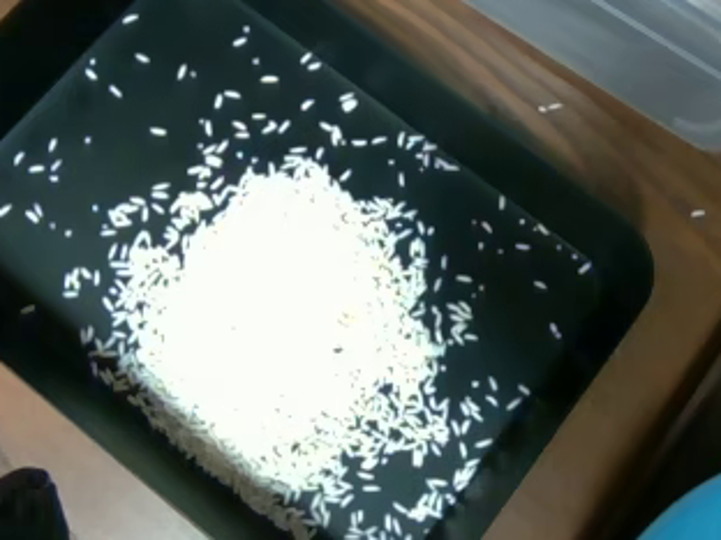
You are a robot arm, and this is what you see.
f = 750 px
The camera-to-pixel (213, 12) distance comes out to 34.5cm.
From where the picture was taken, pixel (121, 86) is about 34.0cm away.
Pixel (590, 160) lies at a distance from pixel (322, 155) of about 12.0cm.
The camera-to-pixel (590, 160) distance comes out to 33.1cm.
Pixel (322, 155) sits 33.2cm from the camera.
